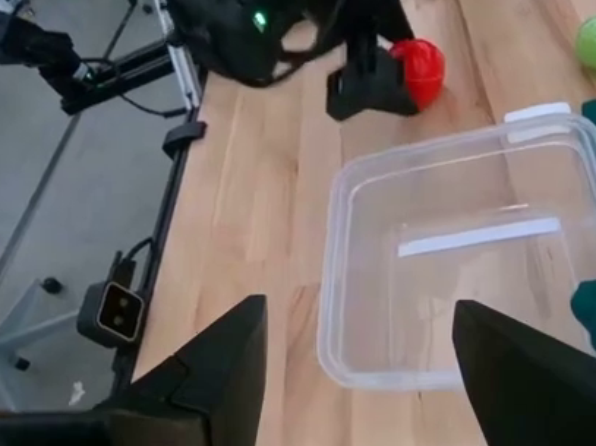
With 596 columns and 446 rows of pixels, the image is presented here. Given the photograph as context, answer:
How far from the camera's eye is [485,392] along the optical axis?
0.299ft

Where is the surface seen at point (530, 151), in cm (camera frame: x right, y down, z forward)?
(15.3, -4.7, 31.0)

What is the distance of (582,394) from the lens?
0.065 m

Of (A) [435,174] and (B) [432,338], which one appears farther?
(A) [435,174]

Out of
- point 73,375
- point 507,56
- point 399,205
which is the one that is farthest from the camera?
point 73,375

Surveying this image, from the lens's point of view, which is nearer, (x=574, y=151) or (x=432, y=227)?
(x=574, y=151)

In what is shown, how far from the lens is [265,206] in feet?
1.526

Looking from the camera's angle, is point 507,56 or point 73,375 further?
point 73,375

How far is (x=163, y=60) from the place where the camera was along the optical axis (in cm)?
72.1

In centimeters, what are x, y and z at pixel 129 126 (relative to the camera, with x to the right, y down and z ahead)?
(-83.0, -47.5, 239.4)

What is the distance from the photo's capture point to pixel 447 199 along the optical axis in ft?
1.173

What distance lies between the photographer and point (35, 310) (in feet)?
5.990

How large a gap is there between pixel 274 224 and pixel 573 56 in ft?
0.982

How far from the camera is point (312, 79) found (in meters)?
0.555

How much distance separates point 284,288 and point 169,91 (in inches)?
16.64

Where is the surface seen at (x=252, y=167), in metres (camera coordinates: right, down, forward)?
(-0.048, -0.058, 0.510)

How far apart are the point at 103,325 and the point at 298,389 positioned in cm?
17.9

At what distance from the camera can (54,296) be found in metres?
1.833

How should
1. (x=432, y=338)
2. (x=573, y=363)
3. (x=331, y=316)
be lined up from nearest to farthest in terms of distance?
(x=573, y=363) < (x=331, y=316) < (x=432, y=338)

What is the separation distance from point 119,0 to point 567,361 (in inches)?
156.97

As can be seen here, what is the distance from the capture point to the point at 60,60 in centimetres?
72.1

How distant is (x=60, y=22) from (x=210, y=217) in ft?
13.138

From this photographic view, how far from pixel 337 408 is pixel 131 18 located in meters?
3.462
